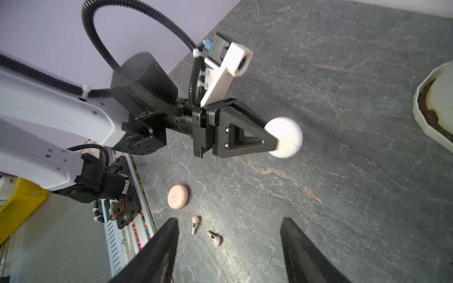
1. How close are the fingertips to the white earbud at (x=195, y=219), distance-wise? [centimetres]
I estimate 26.4 centimetres.
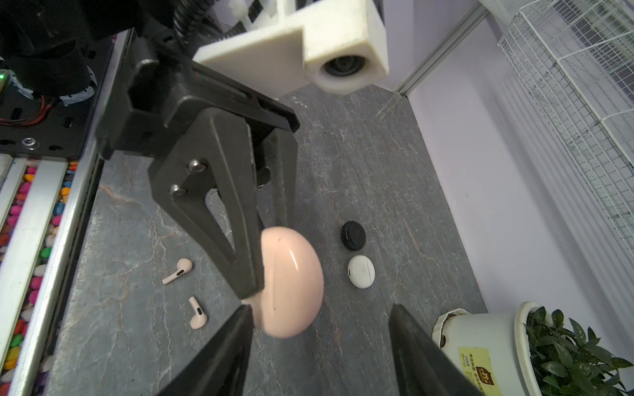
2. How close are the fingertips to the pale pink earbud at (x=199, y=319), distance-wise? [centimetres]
I estimate 22.5 centimetres.
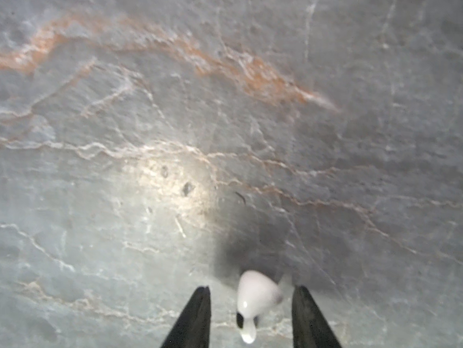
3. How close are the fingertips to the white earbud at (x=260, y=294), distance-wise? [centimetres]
I estimate 0.5 centimetres.
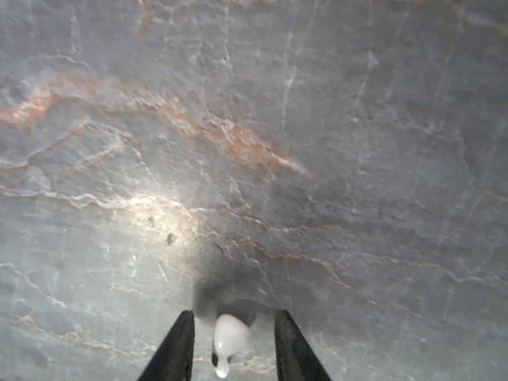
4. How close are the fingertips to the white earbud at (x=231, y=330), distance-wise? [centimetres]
I estimate 0.3 centimetres.
